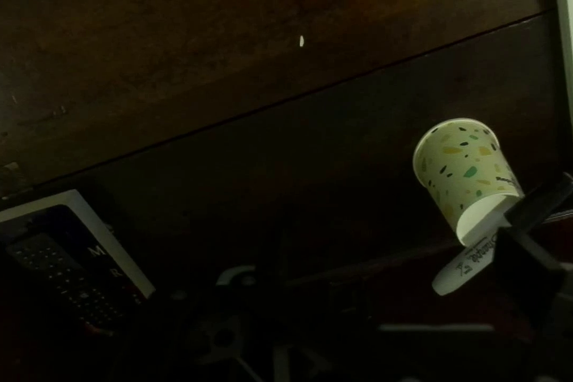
To drop the cup out of the shot soonest, which way should the camera pan, right or left?
Left.
Would the cup appear on the right or left if this photo were shown mirrored?
Left.
